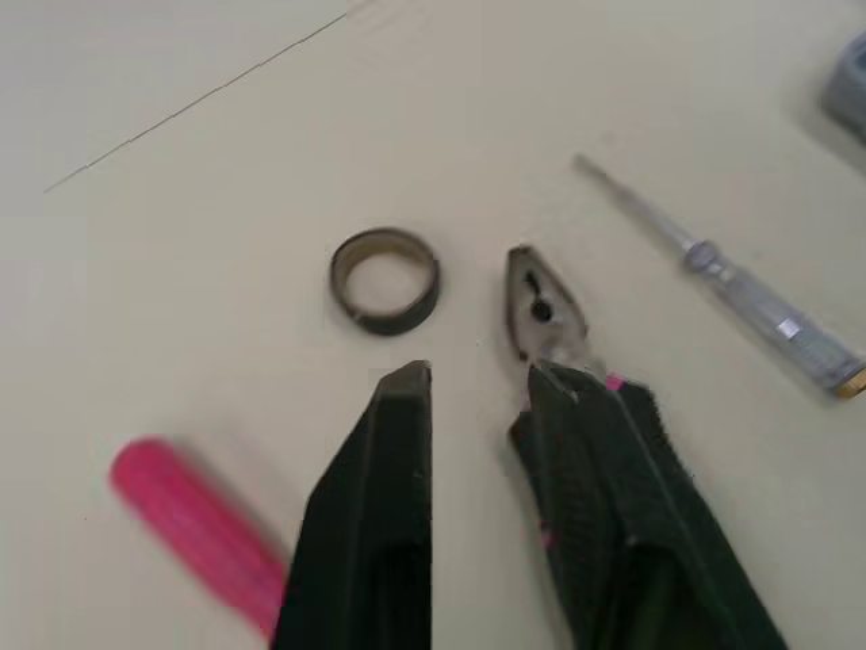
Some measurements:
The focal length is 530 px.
Tell me how wide the tape roll at <374, 243> is. Tell me briefly. 0.042 m
Where along the depth axis is the tape roll at <374, 243>, counting from the camera? Tell me briefly. Maybe 0.214 m.
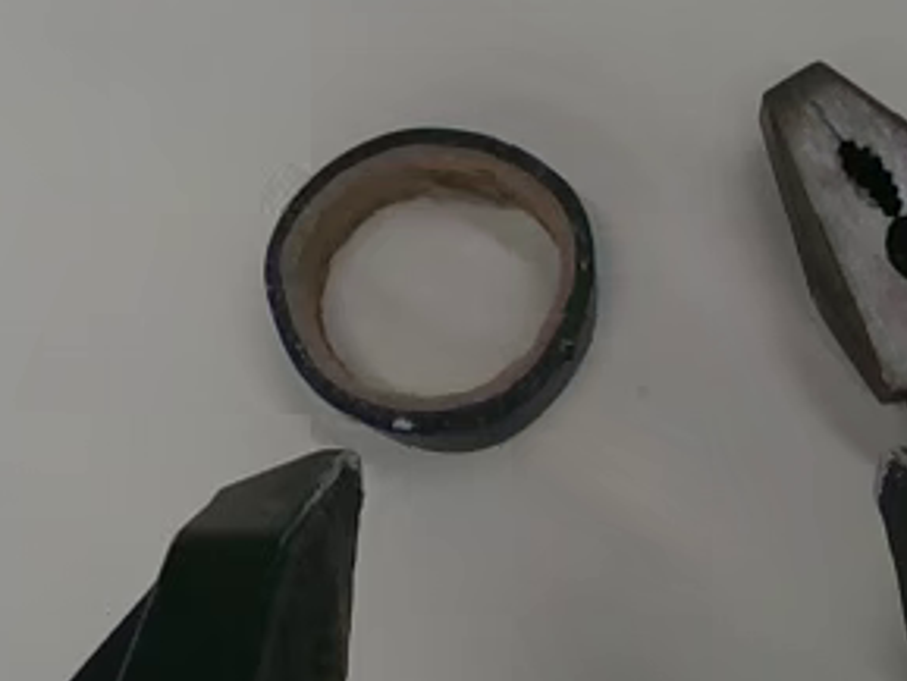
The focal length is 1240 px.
Where along the depth axis is the tape roll at <418, 161>, counting from the camera? Tell me briefly. Maybe 0.164 m.
